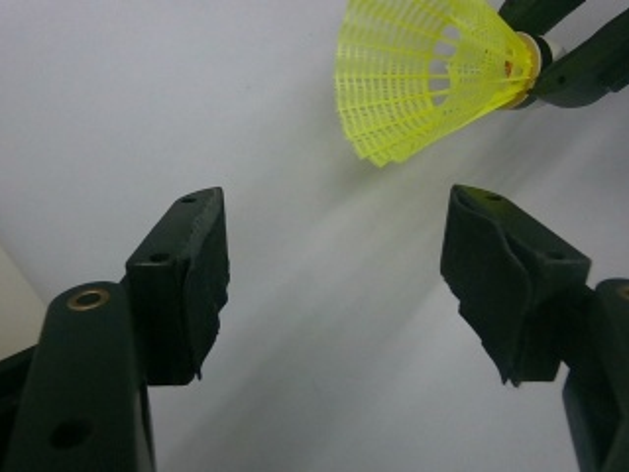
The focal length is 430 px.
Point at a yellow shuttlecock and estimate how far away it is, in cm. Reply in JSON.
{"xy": [435, 63], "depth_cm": 15.1}
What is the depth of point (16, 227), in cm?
17.0
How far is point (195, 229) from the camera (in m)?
0.089
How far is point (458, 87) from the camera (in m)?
0.148
